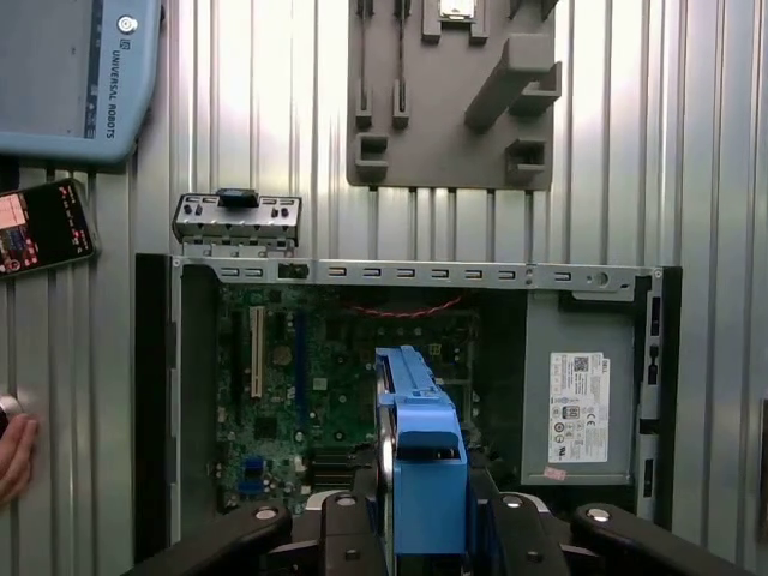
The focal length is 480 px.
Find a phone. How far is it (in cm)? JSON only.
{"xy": [42, 228], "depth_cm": 45.1}
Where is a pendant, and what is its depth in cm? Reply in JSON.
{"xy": [72, 66], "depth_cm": 43.1}
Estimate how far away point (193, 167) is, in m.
0.469
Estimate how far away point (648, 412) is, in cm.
32.2
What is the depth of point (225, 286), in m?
0.456
